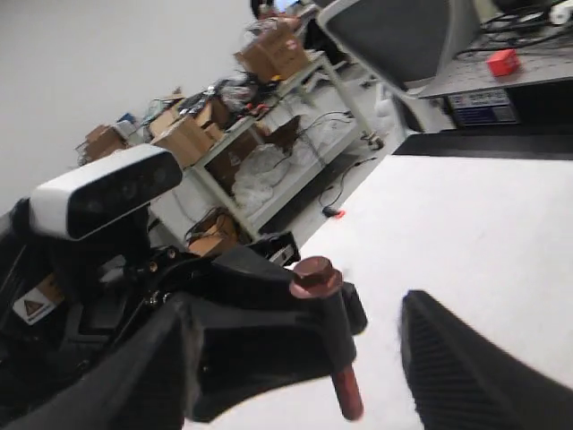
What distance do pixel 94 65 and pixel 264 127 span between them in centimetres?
147.0

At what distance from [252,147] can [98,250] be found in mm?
2470

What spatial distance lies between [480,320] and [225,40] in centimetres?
332.5

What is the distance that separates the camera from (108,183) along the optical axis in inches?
8.60

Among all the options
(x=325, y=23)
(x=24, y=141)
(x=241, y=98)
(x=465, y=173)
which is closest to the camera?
(x=465, y=173)

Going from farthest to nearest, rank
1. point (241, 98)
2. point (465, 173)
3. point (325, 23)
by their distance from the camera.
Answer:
point (241, 98)
point (325, 23)
point (465, 173)

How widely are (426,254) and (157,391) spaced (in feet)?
1.772

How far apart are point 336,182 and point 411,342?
7.567ft

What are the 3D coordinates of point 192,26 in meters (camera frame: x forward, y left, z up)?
(3.347, 0.751, 1.286)

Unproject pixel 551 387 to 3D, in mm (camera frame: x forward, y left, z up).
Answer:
(71, -42, -31)

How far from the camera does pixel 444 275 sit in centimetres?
54.6

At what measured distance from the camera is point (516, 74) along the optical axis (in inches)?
26.05

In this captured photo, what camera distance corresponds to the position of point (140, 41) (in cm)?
326.4

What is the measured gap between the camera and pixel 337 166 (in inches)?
100.34

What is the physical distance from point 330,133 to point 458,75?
172.9cm

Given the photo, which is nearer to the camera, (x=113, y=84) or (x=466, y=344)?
(x=466, y=344)

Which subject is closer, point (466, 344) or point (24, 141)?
point (466, 344)

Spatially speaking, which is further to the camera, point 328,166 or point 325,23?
point 328,166

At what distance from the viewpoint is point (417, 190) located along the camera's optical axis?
28.17 inches

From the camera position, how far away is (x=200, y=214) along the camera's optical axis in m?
2.416

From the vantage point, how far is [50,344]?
246 mm

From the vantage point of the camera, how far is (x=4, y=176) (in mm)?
3160

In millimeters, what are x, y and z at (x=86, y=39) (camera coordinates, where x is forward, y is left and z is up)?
(3154, 1465, 1113)
